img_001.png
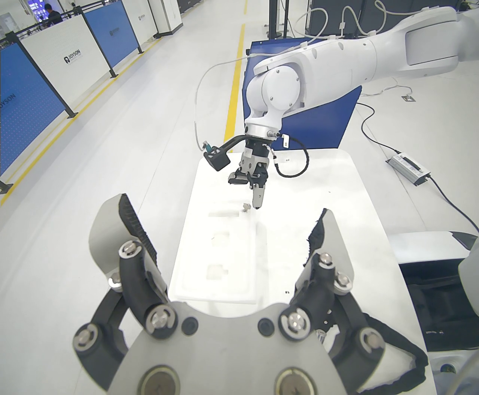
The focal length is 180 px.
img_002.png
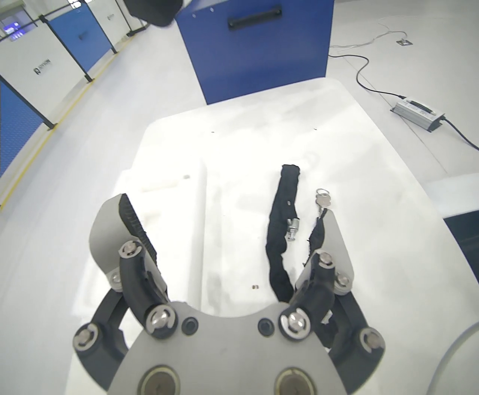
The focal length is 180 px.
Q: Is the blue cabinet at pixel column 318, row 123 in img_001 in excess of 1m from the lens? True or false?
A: false
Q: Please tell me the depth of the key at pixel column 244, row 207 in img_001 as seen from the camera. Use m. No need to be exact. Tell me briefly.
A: Depth: 0.6m.
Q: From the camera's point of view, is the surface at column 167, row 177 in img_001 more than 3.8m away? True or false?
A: false
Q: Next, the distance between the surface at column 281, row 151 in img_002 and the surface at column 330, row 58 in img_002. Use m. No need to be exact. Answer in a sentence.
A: They're about 2.1m apart.
